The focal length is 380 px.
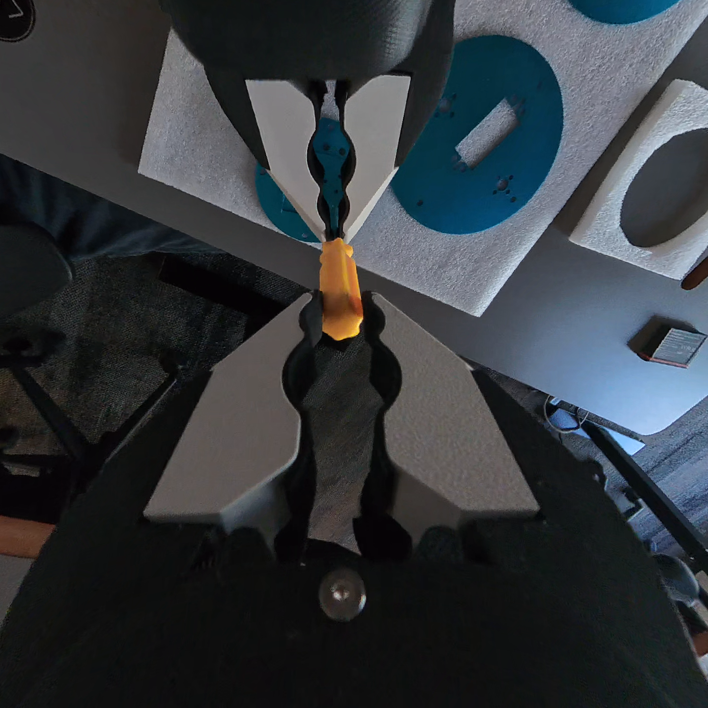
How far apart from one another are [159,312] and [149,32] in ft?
3.140

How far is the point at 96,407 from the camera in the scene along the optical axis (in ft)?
3.959

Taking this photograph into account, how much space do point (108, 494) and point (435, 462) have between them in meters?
0.059

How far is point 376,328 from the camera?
0.114 m

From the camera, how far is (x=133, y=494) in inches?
2.68

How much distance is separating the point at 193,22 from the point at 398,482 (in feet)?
0.268

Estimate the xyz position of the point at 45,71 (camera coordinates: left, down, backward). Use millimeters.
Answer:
(170, -156, -196)

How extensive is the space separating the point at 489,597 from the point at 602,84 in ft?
1.028

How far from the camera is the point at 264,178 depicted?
0.240 metres

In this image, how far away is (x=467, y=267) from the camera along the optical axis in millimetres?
307

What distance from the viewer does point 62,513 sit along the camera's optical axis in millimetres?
727

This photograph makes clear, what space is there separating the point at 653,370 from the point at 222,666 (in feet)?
1.647

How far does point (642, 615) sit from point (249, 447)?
2.57 inches

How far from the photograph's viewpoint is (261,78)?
64 millimetres

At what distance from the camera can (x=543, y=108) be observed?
9.51 inches

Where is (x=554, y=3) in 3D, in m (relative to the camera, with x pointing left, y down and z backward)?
(-0.116, -0.204, -0.210)

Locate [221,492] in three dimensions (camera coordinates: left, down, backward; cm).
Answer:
(2.3, 2.4, -6.9)

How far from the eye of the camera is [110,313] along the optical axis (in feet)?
3.364
